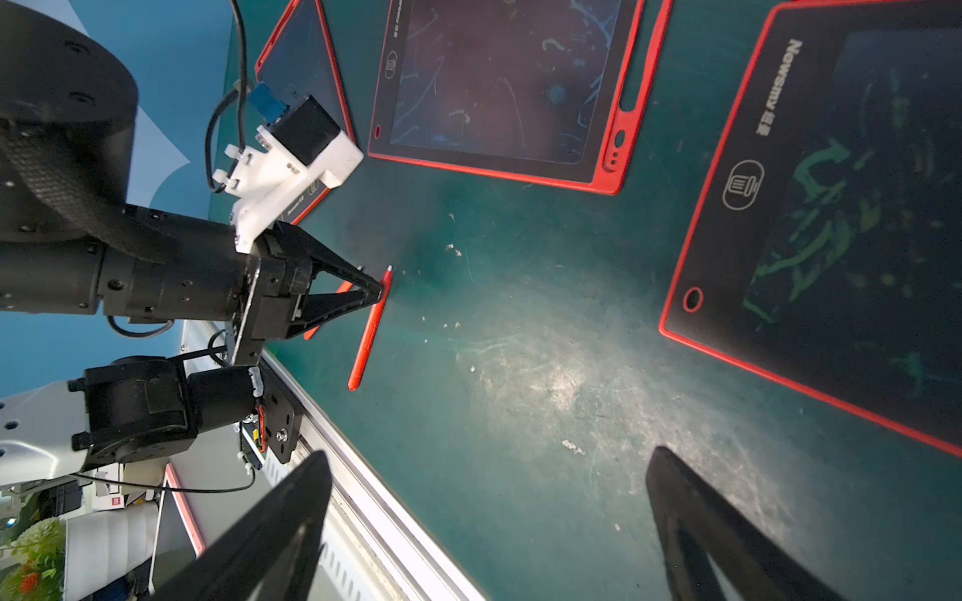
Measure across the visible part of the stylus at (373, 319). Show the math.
True size ≈ 11.8 cm
Opposite edges: (351, 391), (390, 267)
Size in pixels = √((390 − 351)² + (391 − 267)²) = 130 px
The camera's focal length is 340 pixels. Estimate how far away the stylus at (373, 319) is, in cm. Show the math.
Depth = focal length × true size / size in pixels = 340 × 11.8 / 130 = 30.9 cm
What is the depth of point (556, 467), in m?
0.205
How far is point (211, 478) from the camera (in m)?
0.519
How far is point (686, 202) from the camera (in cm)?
16.8
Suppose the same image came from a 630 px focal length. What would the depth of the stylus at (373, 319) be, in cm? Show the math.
Depth = focal length × true size / size in pixels = 630 × 11.8 / 130 = 57.2 cm
